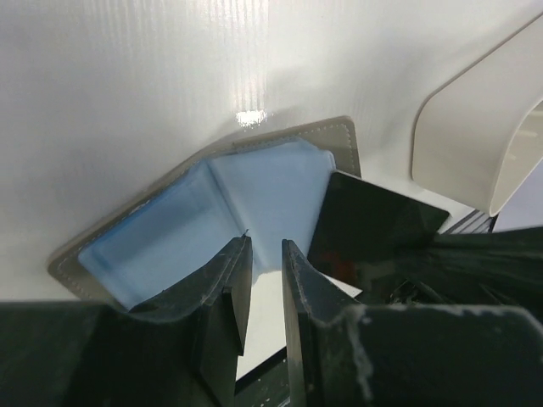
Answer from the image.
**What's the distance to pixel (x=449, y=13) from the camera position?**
Depth: 0.27 meters.

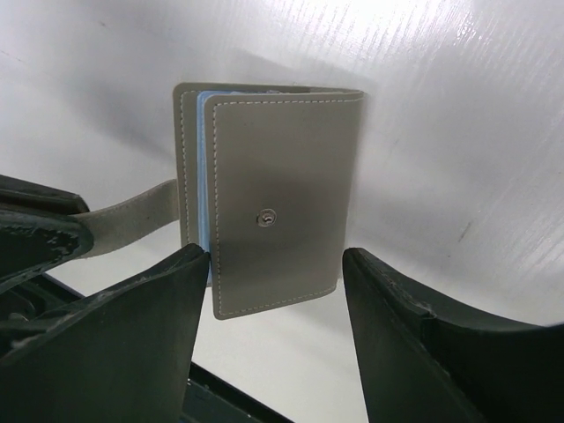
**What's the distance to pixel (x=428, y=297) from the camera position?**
Depth: 0.09 meters.

